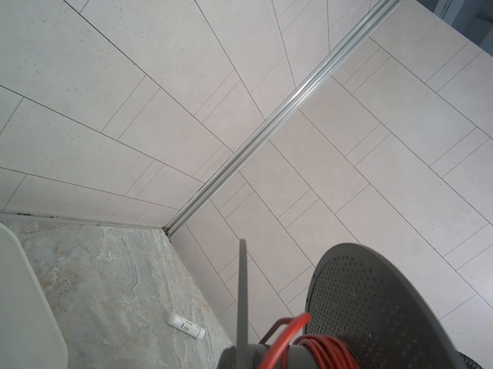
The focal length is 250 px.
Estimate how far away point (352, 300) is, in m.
0.124
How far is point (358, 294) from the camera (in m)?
0.120
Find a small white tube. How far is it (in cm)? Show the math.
Location: (176, 320)
Edge pixels: (168, 317), (204, 335)
Apparent size = √((204 - 168)² + (335 - 317)²) = 40 px
Physical size ≈ 9.7 cm
Depth = focal length × physical size / apparent size = 250 × 9.7 / 40 = 60.6 cm
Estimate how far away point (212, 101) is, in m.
0.574
